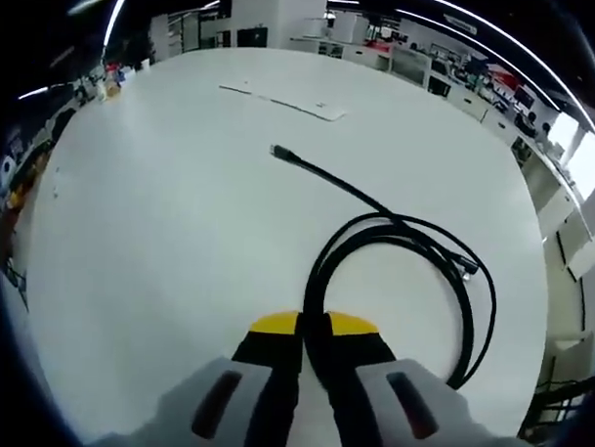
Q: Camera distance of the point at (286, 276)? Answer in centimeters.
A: Roughly 14.3 cm from the viewpoint.
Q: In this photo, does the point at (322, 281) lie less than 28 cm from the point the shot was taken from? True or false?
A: True
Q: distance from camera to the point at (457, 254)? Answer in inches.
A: Close to 5.7 in.
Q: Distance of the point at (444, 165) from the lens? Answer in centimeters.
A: The depth is 24.5 cm.
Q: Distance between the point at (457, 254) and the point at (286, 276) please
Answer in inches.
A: approx 6.0 in
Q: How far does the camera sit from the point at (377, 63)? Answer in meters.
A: Around 1.516 m.
